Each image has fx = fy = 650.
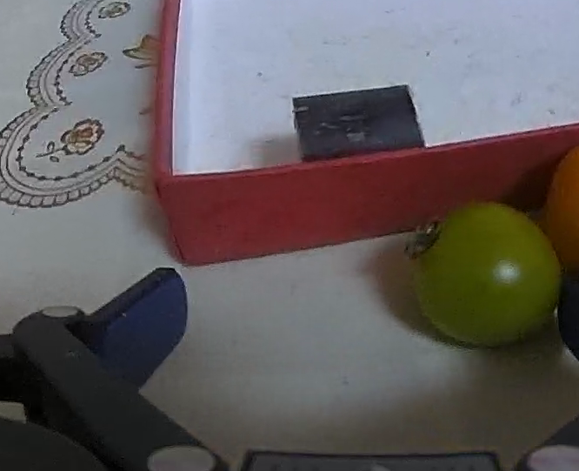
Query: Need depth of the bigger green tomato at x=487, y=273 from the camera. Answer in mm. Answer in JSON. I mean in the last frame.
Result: {"result_mm": 139}
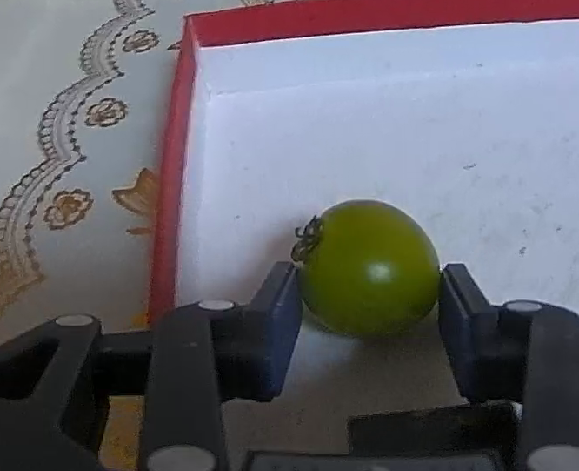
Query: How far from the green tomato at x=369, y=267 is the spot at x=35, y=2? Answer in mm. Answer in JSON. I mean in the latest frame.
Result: {"result_mm": 264}
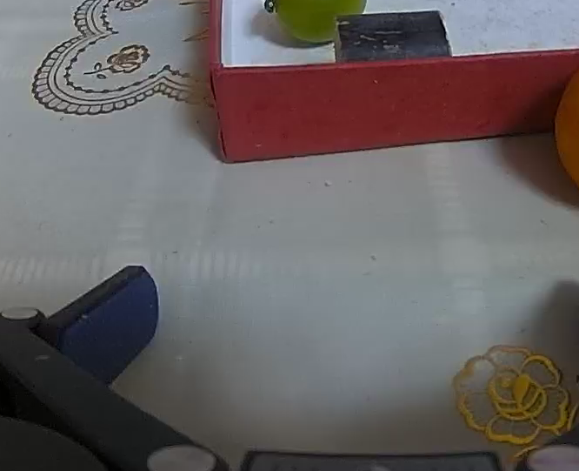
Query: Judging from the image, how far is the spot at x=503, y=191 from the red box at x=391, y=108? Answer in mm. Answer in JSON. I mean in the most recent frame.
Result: {"result_mm": 40}
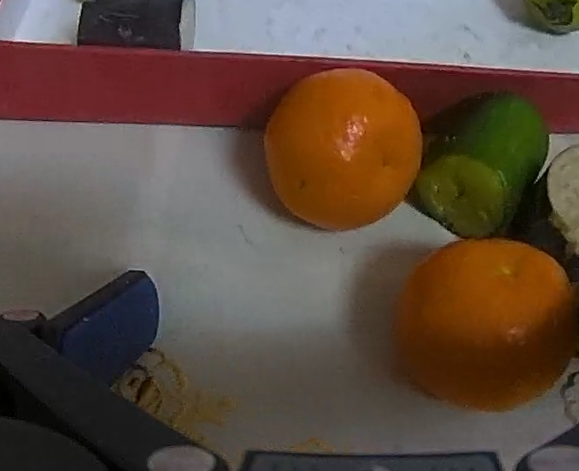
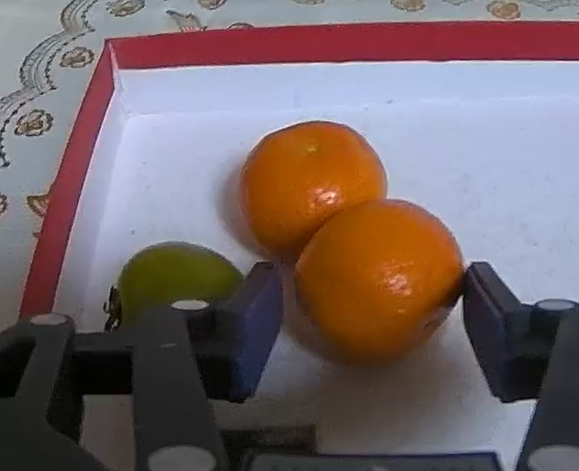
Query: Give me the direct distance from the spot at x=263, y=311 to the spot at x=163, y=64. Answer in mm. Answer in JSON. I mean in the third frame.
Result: {"result_mm": 126}
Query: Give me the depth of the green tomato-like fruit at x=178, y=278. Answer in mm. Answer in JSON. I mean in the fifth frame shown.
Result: {"result_mm": 158}
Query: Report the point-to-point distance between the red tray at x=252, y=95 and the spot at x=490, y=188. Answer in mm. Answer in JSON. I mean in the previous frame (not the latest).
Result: {"result_mm": 74}
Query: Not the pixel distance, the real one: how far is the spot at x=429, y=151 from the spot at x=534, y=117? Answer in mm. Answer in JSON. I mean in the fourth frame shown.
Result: {"result_mm": 33}
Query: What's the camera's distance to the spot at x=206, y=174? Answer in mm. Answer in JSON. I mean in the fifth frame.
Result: {"result_mm": 227}
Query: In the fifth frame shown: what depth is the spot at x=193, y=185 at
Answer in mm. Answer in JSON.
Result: {"result_mm": 224}
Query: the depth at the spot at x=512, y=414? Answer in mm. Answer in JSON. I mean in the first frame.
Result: {"result_mm": 140}
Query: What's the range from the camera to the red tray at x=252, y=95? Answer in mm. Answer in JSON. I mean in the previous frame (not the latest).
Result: {"result_mm": 188}
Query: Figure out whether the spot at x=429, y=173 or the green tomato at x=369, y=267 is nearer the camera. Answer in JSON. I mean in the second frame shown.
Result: {"result": "green tomato at x=369, y=267"}
